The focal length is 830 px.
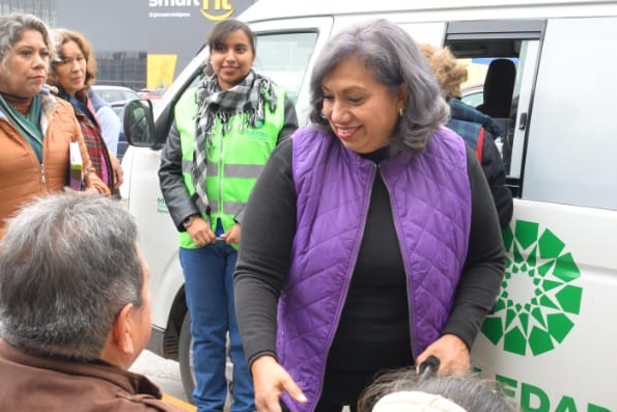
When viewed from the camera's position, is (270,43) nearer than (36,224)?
No

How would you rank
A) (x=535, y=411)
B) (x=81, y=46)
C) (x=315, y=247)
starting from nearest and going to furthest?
(x=315, y=247) < (x=535, y=411) < (x=81, y=46)

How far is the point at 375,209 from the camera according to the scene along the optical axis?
2311 millimetres

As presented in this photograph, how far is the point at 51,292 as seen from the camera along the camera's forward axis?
1456 millimetres

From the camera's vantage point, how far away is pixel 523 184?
303 cm

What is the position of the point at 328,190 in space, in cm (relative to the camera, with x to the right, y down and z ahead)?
(6, -4, 233)

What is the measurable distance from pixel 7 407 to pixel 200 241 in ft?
8.16

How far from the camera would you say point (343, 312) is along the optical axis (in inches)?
91.3

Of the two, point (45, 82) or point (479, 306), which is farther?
point (45, 82)

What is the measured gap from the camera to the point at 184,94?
4406mm

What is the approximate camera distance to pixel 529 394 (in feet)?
9.61

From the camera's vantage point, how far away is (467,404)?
1.41m

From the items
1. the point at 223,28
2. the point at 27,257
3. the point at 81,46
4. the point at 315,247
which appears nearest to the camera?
the point at 27,257

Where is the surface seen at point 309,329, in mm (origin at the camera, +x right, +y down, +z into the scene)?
(4, 353, 2348)

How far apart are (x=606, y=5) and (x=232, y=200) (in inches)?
72.9

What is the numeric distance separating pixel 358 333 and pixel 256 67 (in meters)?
2.31

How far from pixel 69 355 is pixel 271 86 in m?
2.61

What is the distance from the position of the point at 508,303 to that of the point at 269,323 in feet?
3.50

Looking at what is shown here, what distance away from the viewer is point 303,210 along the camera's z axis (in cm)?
235

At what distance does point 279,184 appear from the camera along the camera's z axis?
2373 millimetres

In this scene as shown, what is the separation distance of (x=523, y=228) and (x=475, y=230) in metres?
0.58

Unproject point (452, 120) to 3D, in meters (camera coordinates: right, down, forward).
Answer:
(0.54, -0.32, 3.11)
